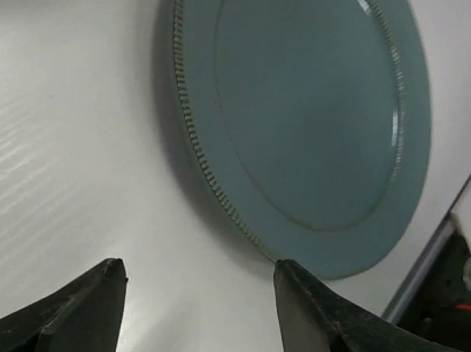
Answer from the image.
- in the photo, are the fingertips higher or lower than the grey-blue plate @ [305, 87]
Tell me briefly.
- In the photo, the fingertips appear lower than the grey-blue plate @ [305, 87].
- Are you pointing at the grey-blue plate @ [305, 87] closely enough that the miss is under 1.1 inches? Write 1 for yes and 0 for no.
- 0
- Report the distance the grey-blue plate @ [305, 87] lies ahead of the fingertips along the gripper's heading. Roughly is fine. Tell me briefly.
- Roughly 5 inches ahead of the tips.
